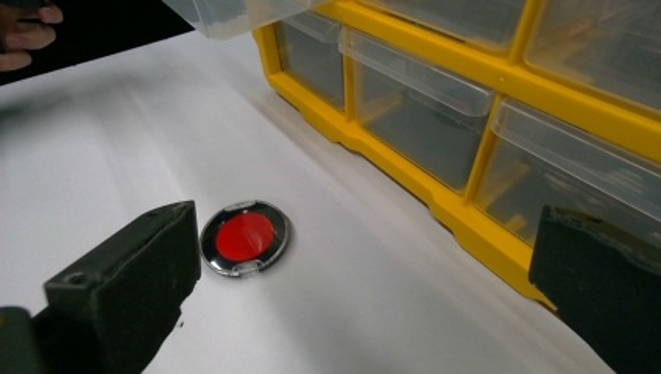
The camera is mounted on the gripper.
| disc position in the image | x=243, y=237 |
